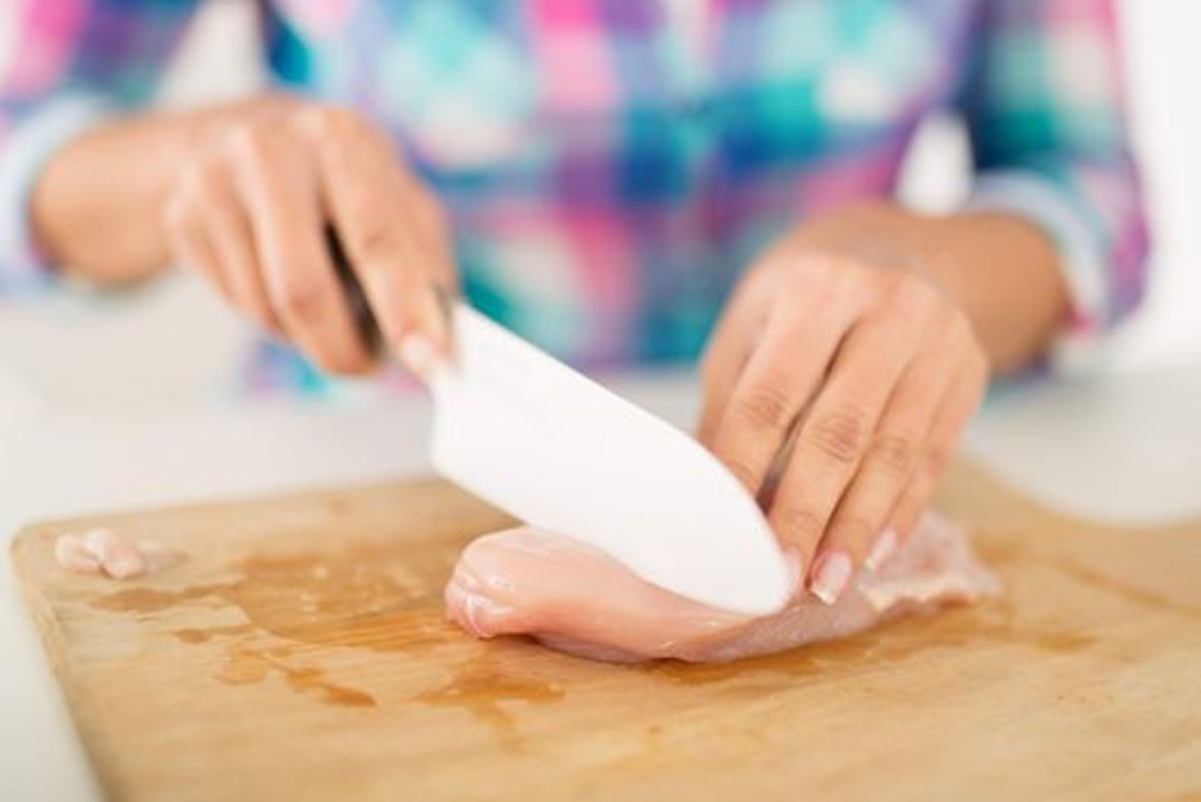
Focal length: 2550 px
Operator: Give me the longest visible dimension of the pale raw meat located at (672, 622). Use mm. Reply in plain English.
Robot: Looks like 168 millimeters.
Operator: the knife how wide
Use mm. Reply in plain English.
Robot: The knife: about 46 millimeters.
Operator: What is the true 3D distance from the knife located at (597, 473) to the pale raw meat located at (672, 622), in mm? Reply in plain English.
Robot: I'd say 55 millimeters.
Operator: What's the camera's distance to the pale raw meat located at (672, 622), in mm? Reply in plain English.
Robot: It's about 776 millimeters away.
